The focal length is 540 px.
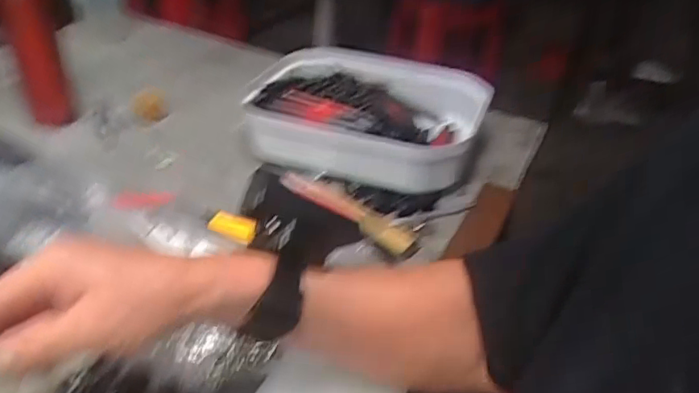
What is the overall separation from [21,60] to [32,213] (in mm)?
285

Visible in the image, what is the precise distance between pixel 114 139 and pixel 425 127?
0.405m

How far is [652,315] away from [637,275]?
0.059 feet

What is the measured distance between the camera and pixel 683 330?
233 millimetres

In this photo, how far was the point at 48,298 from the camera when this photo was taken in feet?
0.854

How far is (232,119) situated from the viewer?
66.3 cm

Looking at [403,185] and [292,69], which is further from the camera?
[292,69]

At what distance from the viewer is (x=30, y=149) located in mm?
626

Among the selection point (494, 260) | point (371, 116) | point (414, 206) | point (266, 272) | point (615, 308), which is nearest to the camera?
point (615, 308)

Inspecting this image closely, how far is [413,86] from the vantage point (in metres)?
0.734

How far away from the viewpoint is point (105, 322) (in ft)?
0.862

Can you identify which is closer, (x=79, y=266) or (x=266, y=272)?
(x=79, y=266)

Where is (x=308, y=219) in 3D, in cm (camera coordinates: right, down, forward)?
(-2.4, 1.3, 31.2)

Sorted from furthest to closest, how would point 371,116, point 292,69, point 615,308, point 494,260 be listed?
point 292,69, point 371,116, point 494,260, point 615,308

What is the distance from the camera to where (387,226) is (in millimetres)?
538

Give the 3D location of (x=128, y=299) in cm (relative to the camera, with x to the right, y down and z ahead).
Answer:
(-10.8, 5.0, 26.4)

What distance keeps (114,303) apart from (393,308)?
15.6 cm

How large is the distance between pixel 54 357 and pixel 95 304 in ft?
0.108

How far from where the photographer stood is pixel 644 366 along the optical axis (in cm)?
23.6

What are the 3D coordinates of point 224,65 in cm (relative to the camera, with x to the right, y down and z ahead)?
(-24.8, -25.9, 107.0)

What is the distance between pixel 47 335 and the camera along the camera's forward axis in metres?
0.260

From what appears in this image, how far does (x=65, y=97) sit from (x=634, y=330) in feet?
2.271
